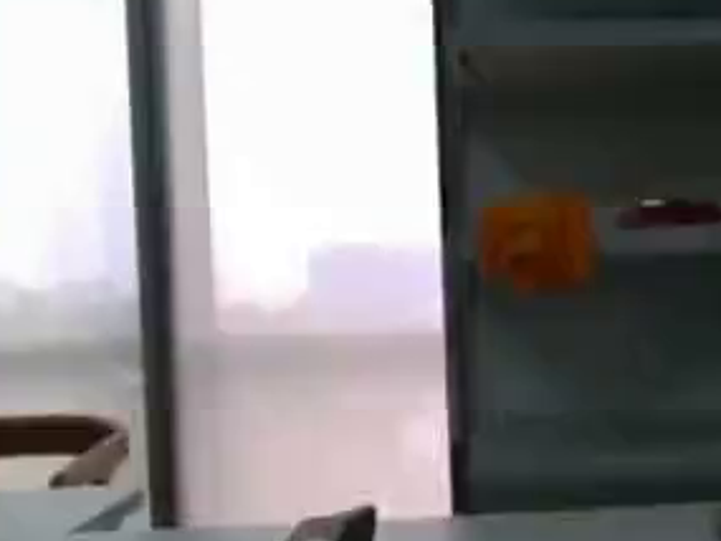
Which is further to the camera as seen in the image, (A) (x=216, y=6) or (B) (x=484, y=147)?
(A) (x=216, y=6)

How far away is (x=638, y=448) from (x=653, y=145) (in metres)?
0.67

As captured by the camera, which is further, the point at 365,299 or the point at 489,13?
the point at 365,299

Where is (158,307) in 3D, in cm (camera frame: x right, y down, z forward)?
(-44.9, 8.8, 200.2)

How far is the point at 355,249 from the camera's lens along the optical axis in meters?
1.93

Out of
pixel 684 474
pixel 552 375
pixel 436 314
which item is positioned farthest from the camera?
pixel 436 314

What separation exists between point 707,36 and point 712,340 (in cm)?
62.0

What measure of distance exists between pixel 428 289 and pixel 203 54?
2.430 ft

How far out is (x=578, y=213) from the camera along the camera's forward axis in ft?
4.25

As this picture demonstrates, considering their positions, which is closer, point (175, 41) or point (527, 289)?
point (527, 289)

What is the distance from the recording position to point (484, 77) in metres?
1.52

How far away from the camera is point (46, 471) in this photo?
6.420 feet

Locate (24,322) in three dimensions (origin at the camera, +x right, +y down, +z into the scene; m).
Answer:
(-0.763, 0.125, 2.074)

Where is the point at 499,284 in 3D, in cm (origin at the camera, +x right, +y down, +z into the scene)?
(28.3, 2.9, 165.6)

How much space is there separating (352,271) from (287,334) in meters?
0.21

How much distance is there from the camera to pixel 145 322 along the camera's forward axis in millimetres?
2004

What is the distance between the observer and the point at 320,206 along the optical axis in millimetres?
1949

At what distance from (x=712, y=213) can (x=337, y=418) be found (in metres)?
0.96

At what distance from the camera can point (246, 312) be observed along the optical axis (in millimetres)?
1973

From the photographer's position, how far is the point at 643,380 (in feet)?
5.33

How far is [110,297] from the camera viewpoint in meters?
2.04

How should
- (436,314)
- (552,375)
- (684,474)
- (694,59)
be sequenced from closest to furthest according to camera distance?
(684,474)
(694,59)
(552,375)
(436,314)

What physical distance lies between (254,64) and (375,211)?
1.422 feet
